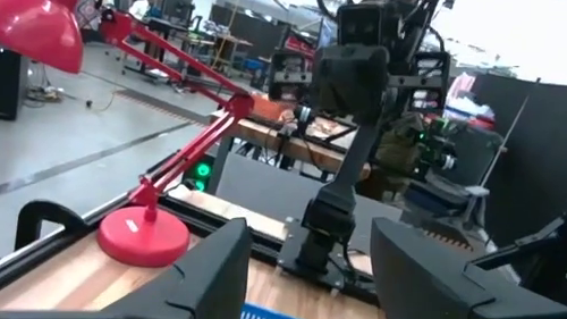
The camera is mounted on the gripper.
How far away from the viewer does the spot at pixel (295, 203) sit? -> about 1.66 m
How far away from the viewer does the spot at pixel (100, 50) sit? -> about 6.60 m
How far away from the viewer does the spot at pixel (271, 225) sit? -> about 0.82 m
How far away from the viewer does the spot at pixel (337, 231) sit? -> about 0.63 m
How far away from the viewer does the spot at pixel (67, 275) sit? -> about 0.49 m
